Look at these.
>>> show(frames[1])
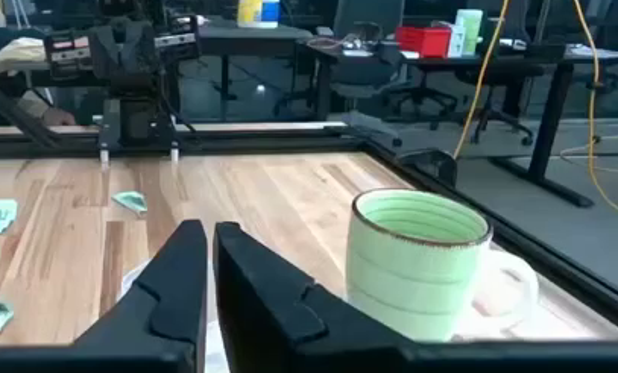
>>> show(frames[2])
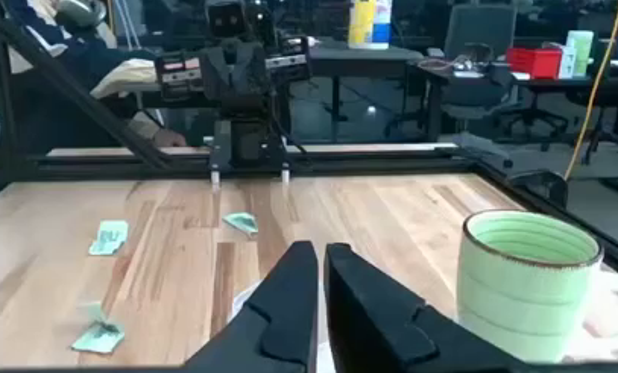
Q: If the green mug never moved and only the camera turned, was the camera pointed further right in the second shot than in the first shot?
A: No
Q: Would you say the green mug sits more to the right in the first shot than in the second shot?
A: No
